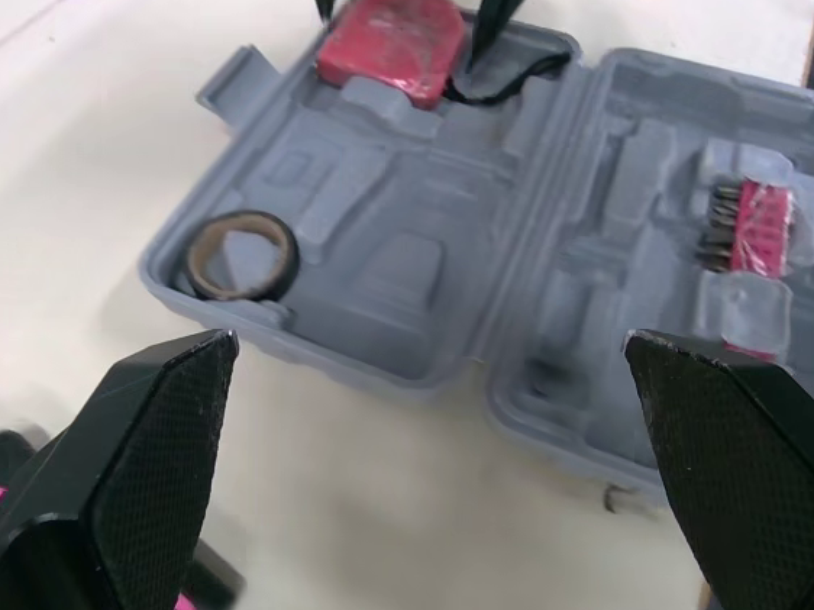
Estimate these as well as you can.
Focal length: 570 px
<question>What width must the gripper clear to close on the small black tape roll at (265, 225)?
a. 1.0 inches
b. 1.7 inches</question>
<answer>b</answer>
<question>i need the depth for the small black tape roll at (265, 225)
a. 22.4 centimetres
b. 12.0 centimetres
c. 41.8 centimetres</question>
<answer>a</answer>
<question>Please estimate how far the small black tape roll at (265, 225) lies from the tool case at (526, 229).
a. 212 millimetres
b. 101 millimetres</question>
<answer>b</answer>
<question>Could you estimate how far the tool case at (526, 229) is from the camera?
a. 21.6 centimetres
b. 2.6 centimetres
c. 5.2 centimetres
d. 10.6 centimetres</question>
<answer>a</answer>
